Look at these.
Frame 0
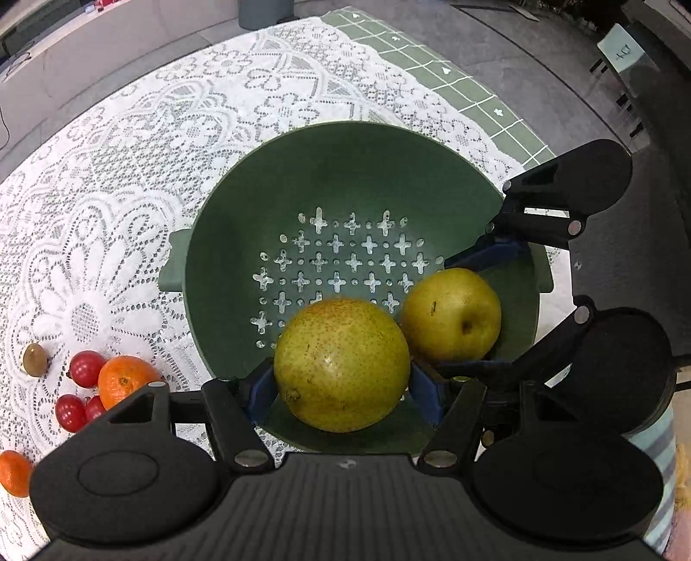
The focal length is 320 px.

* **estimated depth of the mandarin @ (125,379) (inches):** 6.3
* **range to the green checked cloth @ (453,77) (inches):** 14.2
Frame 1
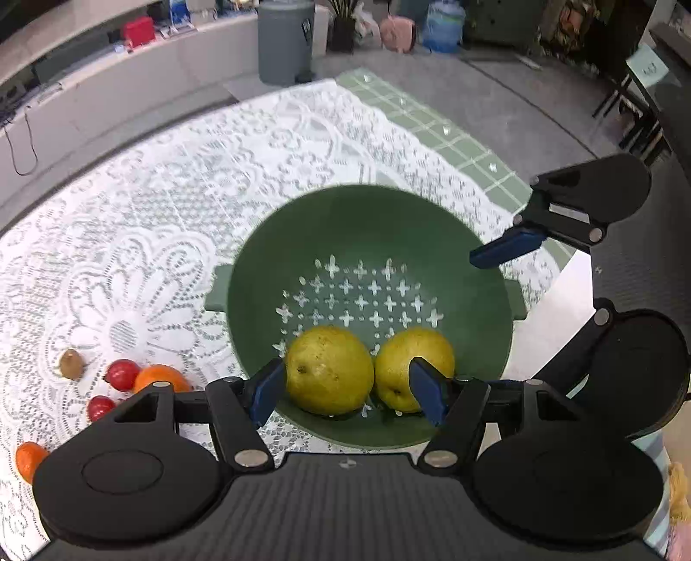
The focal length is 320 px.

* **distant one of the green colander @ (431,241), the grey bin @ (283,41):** grey bin
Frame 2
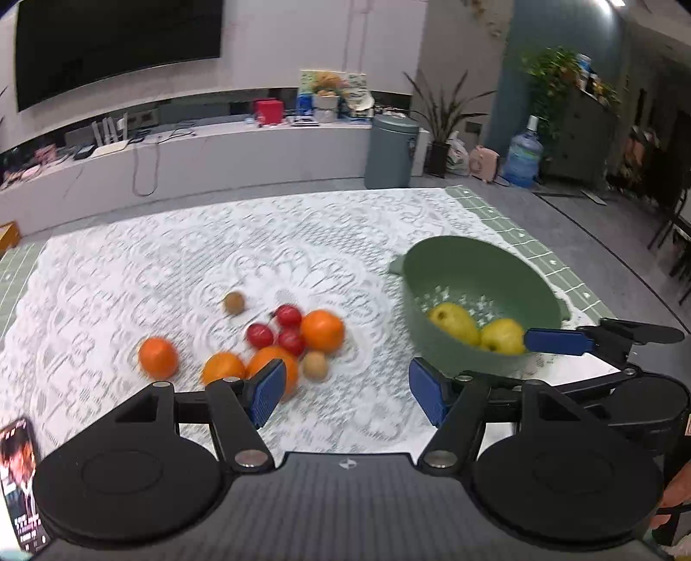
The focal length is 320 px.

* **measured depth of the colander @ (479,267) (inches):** 16.2
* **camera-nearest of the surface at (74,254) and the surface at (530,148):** surface at (74,254)
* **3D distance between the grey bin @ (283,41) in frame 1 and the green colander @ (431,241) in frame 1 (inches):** 52.0
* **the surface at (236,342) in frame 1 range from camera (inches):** 7.1
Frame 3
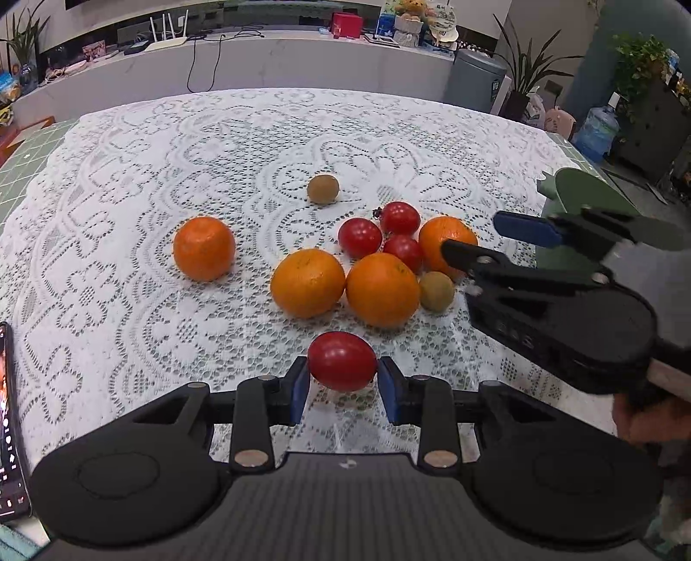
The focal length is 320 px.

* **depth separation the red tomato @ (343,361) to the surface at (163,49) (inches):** 32.1
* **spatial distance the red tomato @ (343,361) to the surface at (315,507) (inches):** 3.6
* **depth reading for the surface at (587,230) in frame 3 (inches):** 5.7
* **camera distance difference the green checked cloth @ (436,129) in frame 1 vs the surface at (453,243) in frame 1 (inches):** 7.7
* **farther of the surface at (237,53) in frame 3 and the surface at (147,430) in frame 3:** surface at (237,53) in frame 3
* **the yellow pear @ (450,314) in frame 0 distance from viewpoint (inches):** 6.5
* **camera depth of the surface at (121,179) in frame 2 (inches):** 48.7
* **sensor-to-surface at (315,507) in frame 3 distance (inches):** 1.9
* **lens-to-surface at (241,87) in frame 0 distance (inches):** 11.9
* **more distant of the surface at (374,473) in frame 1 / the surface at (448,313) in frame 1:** surface at (448,313) in frame 1
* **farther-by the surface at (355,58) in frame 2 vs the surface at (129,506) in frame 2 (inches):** 58.8
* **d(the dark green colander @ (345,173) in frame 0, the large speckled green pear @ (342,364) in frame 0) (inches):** 5.9
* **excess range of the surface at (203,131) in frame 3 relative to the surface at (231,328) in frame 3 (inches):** 5.4
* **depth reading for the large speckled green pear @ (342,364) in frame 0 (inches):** 4.7
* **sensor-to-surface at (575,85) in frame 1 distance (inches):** 85.8
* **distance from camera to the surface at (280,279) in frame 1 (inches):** 10.4
